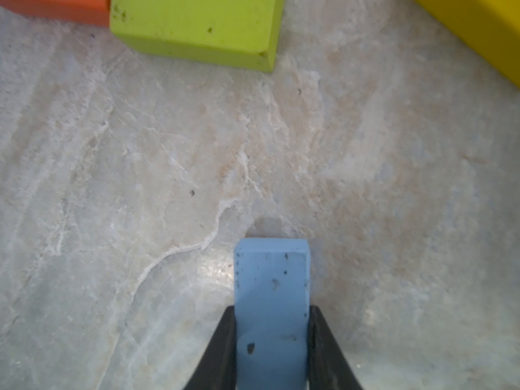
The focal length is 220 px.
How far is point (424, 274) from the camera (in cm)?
9.3
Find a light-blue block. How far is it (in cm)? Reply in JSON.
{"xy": [271, 262], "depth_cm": 8.1}
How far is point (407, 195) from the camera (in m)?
0.091
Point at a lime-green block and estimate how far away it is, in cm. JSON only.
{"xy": [212, 30], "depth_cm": 7.9}
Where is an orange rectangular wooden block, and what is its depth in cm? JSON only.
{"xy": [68, 10], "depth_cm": 8.9}
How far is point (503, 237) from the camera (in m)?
0.088
